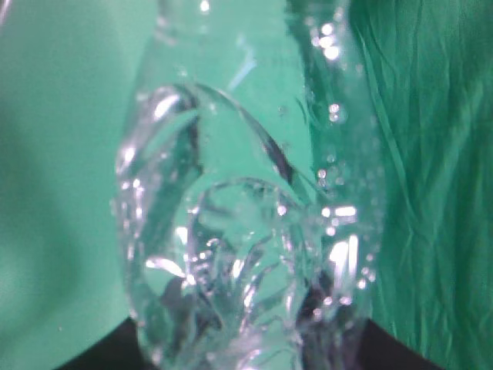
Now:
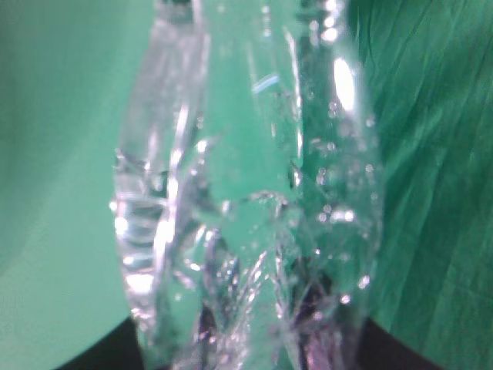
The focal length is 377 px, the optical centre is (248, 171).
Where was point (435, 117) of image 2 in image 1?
[477, 93]
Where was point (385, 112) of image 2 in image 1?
[422, 107]
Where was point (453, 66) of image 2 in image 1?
[473, 38]
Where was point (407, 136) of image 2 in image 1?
[455, 122]
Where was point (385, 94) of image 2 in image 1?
[415, 90]
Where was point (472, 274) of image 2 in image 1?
out of view
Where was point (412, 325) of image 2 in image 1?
out of view
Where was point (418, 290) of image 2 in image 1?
out of view
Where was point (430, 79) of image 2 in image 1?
[456, 59]
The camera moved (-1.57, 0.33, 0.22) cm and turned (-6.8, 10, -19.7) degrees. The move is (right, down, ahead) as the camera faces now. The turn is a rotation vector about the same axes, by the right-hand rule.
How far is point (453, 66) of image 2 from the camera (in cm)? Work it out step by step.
Same point in image 1: (473, 38)
Lens distortion: small
Corrected for the turn = (473, 38) rotated by (6.8, -10, 19.7) degrees = (435, 71)
Shift in x = 435 − 453 = -18 px
Pixels from centre = 435 − 248 = 187 px
Depth = (focal length × move right − pixels from centre × move ahead) ÷ shift = (377 × (-1.57) − 187 × 0.22) ÷ (-18) = (-591.89 − 41.14) ÷ (-18) = -633.03 ÷ (-18) = 35.2 cm
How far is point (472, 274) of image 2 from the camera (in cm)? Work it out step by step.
Same point in image 1: out of view, so can't triangulate
Depth ≈ 32.9 cm
